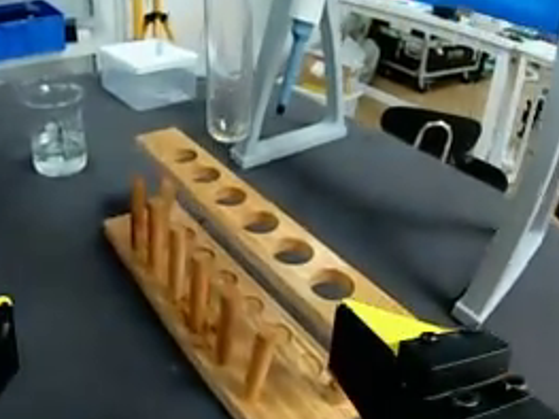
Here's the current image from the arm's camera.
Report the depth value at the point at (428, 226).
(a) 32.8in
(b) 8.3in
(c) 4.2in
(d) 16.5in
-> d
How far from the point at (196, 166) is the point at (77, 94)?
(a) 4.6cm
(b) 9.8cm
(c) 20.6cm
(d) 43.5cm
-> c
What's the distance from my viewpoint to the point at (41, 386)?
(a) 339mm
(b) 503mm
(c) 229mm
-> c
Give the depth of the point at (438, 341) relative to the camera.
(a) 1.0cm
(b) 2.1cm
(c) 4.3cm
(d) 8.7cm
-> d
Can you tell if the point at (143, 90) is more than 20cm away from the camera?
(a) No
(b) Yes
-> b
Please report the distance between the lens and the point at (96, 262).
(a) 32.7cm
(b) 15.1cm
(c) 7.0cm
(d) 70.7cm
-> a
